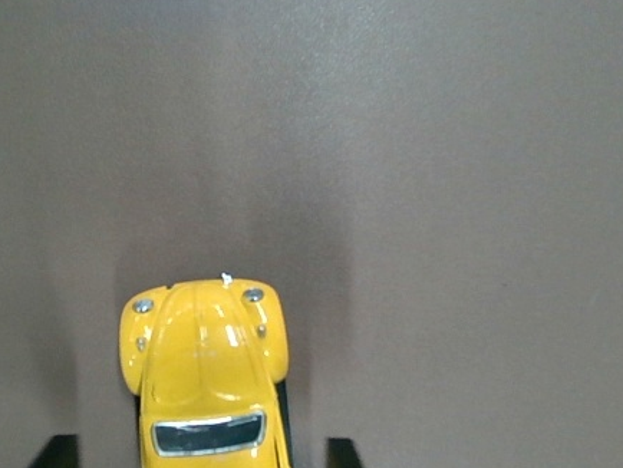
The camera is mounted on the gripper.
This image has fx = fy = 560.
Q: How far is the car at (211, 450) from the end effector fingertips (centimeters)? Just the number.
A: 3
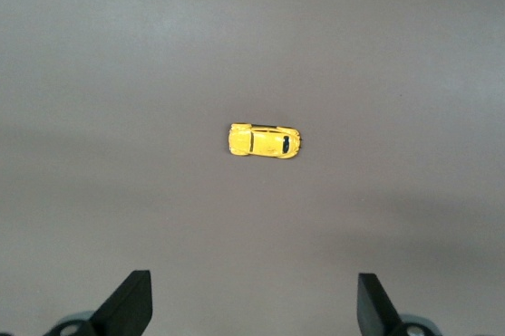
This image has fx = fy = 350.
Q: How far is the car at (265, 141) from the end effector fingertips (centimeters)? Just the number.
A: 35
